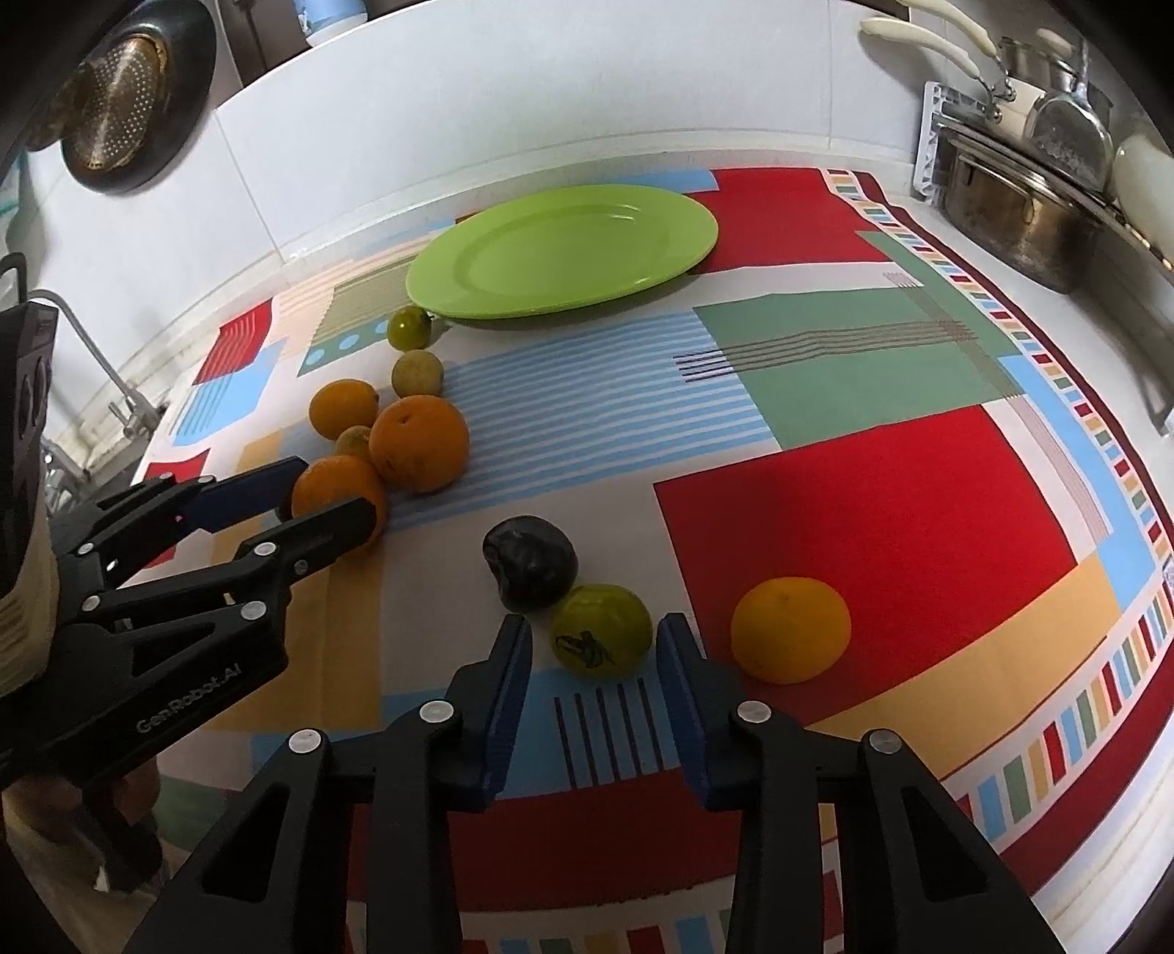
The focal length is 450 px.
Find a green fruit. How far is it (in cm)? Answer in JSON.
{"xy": [601, 630], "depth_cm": 11.7}
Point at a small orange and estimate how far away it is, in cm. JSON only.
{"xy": [417, 442], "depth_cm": 15.8}
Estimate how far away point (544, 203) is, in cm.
32.5
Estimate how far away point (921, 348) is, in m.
0.196
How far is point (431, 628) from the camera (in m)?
0.149
